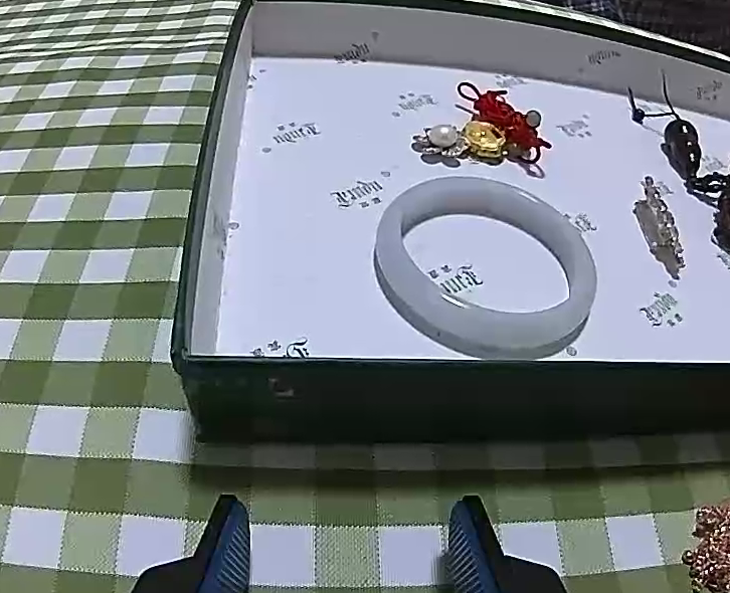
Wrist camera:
Q1. State how much farther from the camera the surface at (610, 55) is than the surface at (425, 497). Reply in plain English.
A1. The surface at (610, 55) sits deeper in the scene than the surface at (425, 497), by 5.8 inches.

Q2. depth from camera for the surface at (557, 566)
Reply in plain English.
A2. The z-distance from the camera to the surface at (557, 566) is 5.1 inches.

Q3. Along the viewing direction, how far away is the surface at (436, 279)? Reply in plain English.
A3. The camera depth at the surface at (436, 279) is 7.3 inches.

Q4. Please give distance of the surface at (570, 281) from the surface at (425, 497). Reply in plain English.
A4. Going straight from the surface at (570, 281) to the surface at (425, 497) covers 3.4 inches.

Q5. Tell me how far into the scene the surface at (570, 159) sits, measured from the camera. Reply in plain English.
A5. The estimated depth of the surface at (570, 159) from the camera is 9.6 inches.

Q6. Tell me which of the surface at (524, 62) and the surface at (570, 281) sits nearer to the lens. Reply in plain English.
A6. Between the surface at (524, 62) and the surface at (570, 281), the one closer to the camera is the surface at (570, 281).

